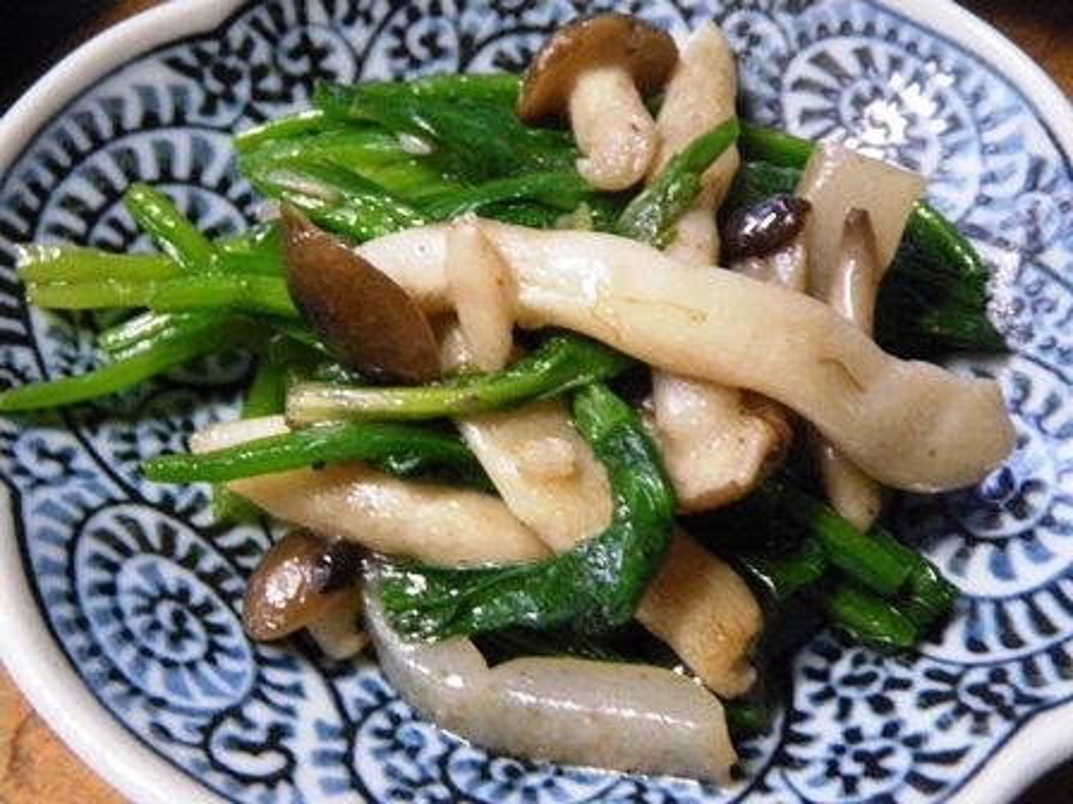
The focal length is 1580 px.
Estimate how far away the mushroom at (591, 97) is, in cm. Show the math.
Endpoints: (628, 14), (589, 185)
Actual span ≈ 2.8 cm
Span in pixels = √((628 − 589)² + (185 − 14)²) = 175 px
Depth = focal length × actual span ÷ span in pixels = 1580 × 2.8 ÷ 175 = 25.3 cm
